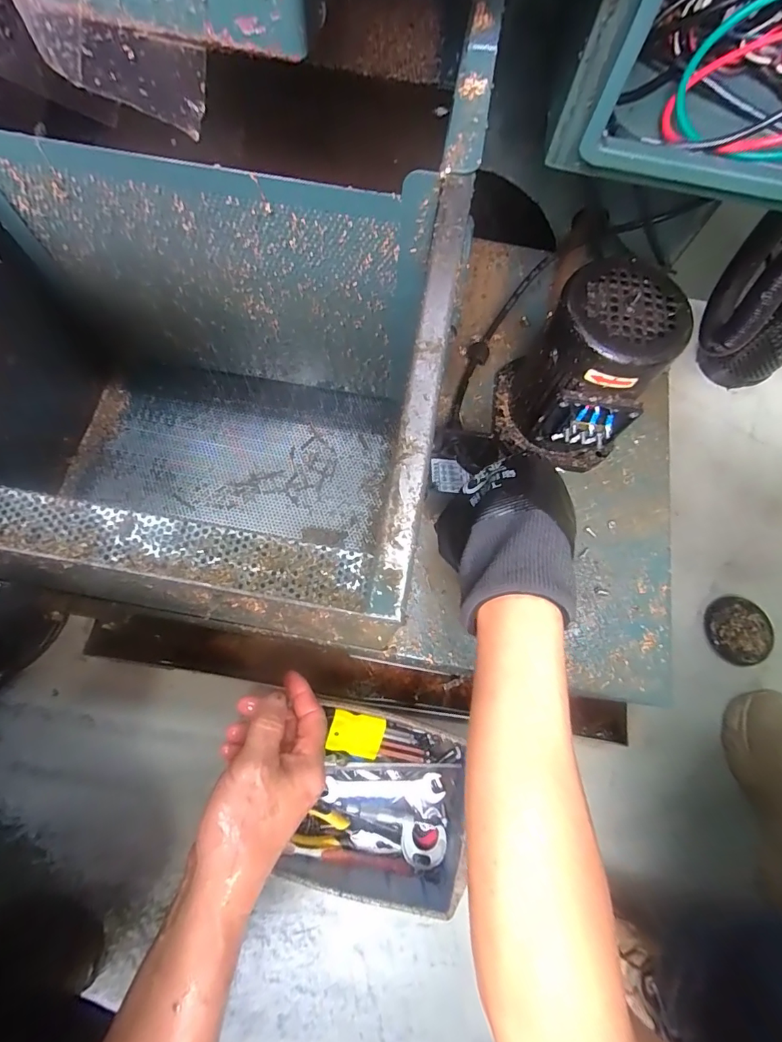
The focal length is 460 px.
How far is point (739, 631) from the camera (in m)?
0.657
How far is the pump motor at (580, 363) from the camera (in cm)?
40.9
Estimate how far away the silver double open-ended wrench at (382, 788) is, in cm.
58.8
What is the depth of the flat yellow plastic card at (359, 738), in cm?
57.7
